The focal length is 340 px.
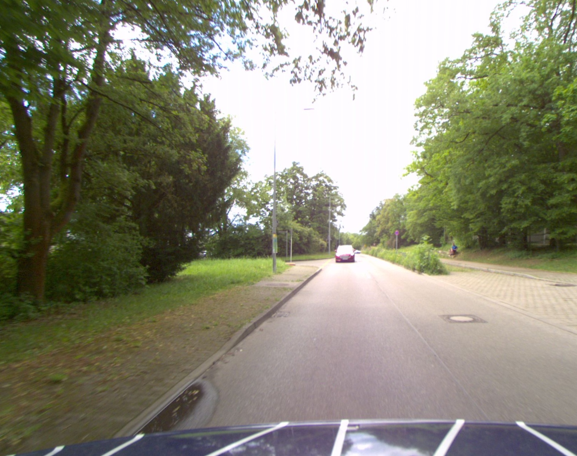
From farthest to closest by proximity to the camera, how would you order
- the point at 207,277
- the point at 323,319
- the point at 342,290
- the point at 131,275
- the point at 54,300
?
the point at 207,277 → the point at 342,290 → the point at 131,275 → the point at 54,300 → the point at 323,319

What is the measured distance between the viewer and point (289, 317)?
8.17 m

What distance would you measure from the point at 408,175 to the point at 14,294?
3085 centimetres

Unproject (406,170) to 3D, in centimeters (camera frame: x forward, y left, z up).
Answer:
(3159, -1143, 546)

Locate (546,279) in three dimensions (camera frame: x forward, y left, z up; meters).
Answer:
(13.04, -11.19, -2.19)

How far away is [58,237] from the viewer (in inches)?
338

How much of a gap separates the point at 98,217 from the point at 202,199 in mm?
5079

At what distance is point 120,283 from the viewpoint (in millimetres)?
10472

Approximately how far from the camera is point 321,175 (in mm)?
52816

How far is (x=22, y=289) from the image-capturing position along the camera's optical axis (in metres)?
7.75

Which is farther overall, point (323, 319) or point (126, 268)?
point (126, 268)

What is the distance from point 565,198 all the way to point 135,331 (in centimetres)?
2096

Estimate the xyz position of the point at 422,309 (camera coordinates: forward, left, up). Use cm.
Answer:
(852, -361, -215)

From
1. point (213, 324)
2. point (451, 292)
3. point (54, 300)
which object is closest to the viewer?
point (213, 324)

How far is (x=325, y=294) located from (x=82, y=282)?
668 centimetres

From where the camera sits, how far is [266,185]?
4636 cm

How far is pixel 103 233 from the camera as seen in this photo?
975 centimetres

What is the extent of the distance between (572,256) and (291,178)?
3906cm

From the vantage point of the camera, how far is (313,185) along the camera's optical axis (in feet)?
184

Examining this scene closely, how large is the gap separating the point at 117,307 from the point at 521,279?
15542 mm

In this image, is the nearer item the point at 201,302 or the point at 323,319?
the point at 323,319

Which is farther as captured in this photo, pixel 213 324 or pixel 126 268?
pixel 126 268

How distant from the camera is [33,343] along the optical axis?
6.09 meters
